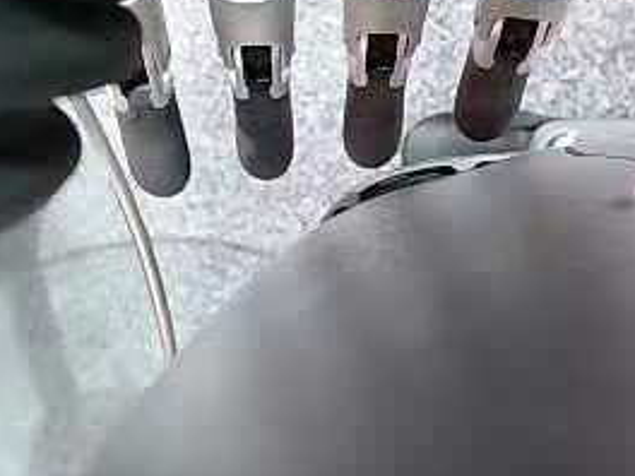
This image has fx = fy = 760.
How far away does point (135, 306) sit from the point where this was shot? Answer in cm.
69.3 cm
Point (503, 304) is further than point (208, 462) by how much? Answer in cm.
4.6 cm
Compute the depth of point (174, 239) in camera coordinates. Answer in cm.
68.1 cm
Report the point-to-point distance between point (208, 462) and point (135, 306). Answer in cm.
63.1 cm
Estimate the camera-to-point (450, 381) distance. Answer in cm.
9.1 cm
